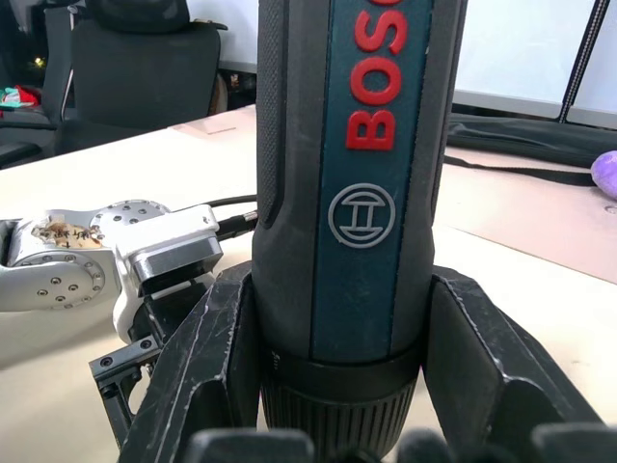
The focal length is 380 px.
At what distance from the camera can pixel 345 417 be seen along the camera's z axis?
77 millimetres

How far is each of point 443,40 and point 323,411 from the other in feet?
0.238

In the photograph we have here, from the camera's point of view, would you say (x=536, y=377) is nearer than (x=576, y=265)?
Yes

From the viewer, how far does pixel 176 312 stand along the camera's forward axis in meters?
0.156

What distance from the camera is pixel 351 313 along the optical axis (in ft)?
0.230

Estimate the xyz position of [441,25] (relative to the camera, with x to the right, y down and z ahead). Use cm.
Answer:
(2.1, -3.3, 6.1)

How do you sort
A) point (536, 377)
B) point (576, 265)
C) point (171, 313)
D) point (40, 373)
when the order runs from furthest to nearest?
1. point (576, 265)
2. point (40, 373)
3. point (171, 313)
4. point (536, 377)

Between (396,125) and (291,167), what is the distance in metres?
0.019

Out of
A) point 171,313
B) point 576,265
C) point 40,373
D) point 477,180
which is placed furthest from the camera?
point 477,180

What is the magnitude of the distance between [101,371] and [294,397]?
0.319ft

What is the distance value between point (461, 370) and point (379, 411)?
2.1 cm

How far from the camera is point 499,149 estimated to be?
0.571 metres

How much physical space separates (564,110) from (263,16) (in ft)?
2.810

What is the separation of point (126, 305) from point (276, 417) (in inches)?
4.79

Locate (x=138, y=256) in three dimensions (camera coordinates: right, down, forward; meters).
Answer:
(-0.073, 0.012, 0.160)

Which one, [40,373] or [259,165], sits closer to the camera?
[259,165]

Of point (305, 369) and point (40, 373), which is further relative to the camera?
point (40, 373)

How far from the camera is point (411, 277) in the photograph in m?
0.072

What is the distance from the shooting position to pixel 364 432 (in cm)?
7.9

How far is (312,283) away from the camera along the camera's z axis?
0.069 metres

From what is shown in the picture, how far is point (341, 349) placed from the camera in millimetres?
72

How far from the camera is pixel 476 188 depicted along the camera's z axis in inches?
19.25

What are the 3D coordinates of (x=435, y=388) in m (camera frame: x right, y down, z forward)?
(0.026, 0.033, 0.079)
